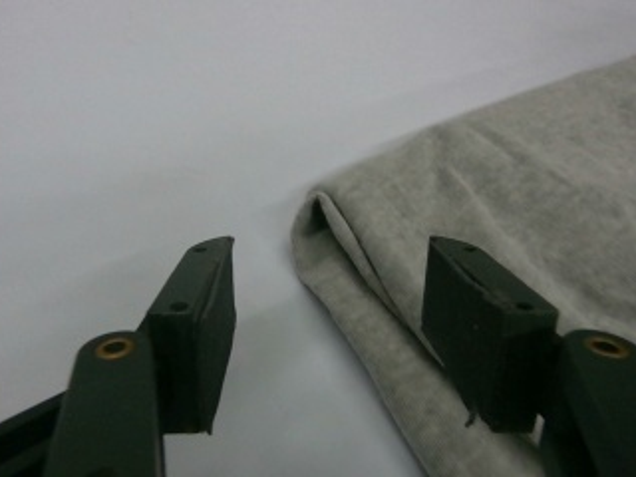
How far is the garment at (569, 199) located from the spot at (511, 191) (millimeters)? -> Measured in 3D, the distance from the garment at (569, 199) to the spot at (511, 191) is 22 mm.
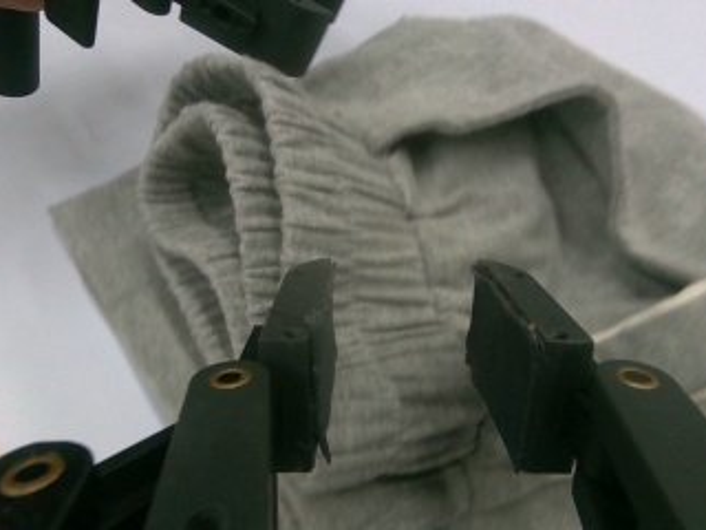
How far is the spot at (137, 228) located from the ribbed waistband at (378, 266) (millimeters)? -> Measured in 3D, the distance from the spot at (137, 228) to the ribbed waistband at (378, 266) is 107 mm.
